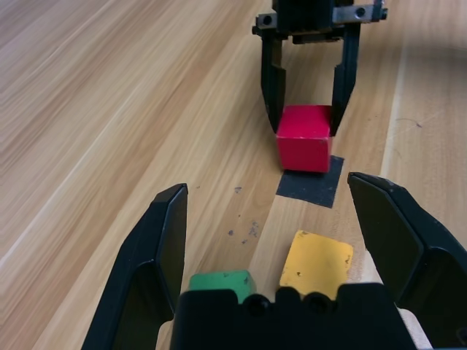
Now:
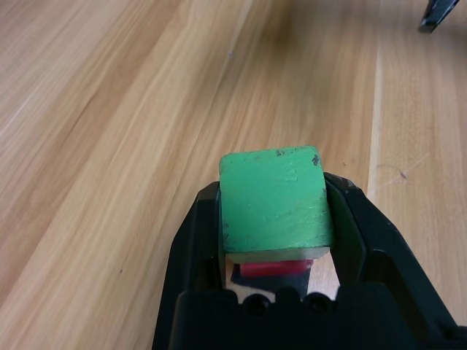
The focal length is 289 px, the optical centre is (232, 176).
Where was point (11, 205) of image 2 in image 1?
[129, 148]
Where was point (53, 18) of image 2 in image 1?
[156, 36]
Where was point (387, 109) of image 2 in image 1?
[408, 80]
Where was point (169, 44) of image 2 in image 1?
[236, 47]
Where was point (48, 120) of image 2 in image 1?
[152, 98]
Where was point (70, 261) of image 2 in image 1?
[166, 180]
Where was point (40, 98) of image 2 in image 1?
[147, 85]
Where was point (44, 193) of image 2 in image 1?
[149, 141]
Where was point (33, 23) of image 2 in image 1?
[143, 40]
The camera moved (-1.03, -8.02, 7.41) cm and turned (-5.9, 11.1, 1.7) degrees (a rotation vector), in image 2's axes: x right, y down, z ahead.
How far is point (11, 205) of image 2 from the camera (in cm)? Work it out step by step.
In image 1: (129, 148)
Lens distortion: small
Without the rotation = (129, 148) rotated by (5.9, -11.1, -1.7) degrees = (57, 118)
Parallax in y = 118 - 205 = -87 px
Pixels from centre = 118 - 176 = -58 px
Depth = (focal length × move down - pixels from centre × move ahead) / parallax = (289 × (-8.02) - (-58) × 7.41) / (-87) = (-2317.78 - (-429.78)) / (-87) = -1888 / (-87) = 21.7 cm
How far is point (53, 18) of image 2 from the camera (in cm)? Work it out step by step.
In image 1: (156, 36)
Lens distortion: small
Without the rotation = (156, 36) rotated by (5.9, -11.1, -1.7) degrees = (80, -12)
Parallax in y = -12 - 18 = -30 px
Pixels from centre = -12 - 176 = -188 px
Depth = (focal length × move down - pixels from centre × move ahead) / parallax = (289 × (-8.02) - (-188) × 7.41) / (-30) = (-2317.78 - (-1393.08)) / (-30) = -924.7 / (-30) = 30.8 cm
